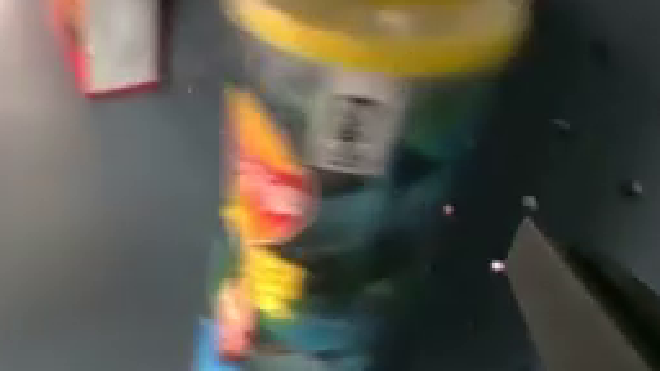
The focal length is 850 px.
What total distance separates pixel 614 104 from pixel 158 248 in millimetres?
245

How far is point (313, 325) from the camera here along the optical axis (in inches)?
10.30

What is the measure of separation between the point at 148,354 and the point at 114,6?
20.6 centimetres

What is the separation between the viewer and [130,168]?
46.9 cm

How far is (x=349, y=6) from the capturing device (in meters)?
0.213

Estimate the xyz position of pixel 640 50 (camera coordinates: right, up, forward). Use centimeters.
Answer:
(7.6, 3.3, 24.2)

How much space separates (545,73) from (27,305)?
0.826 feet

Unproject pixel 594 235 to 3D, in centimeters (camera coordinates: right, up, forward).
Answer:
(7.3, -1.5, 26.6)

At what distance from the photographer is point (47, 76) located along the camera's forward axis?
52.1 centimetres

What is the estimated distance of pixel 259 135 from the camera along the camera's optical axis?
0.231 meters

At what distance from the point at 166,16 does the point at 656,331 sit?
429 mm

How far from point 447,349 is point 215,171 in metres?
0.193

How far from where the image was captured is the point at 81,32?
487mm

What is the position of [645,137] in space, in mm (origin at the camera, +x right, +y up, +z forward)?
(79, 11, 245)

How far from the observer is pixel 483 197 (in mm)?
304

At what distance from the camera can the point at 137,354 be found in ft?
1.241

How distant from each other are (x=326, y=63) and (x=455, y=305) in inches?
5.69

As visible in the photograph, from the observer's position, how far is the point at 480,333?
0.315m
